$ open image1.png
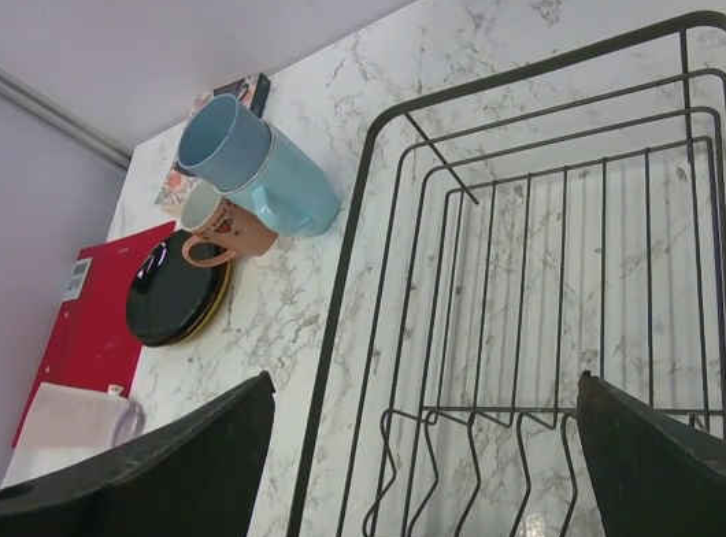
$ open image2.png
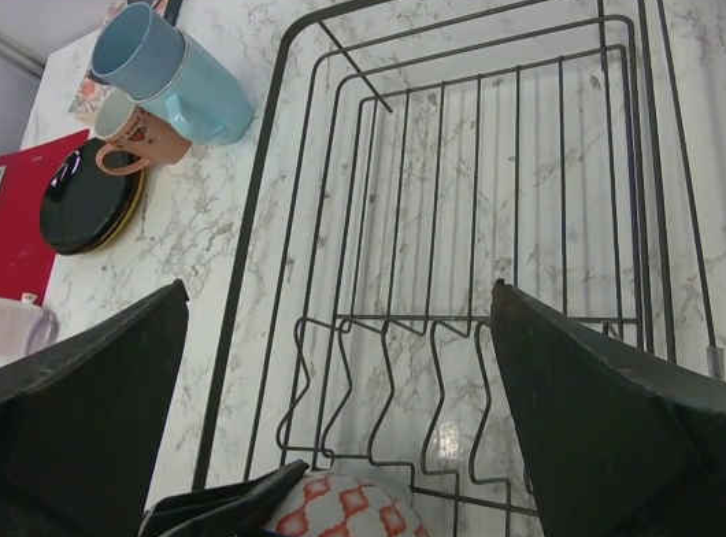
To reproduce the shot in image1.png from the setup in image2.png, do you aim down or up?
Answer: up
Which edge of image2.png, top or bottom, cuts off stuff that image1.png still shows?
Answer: top
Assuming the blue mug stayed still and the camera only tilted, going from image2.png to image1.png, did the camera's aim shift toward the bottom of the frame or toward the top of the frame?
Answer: toward the top of the frame
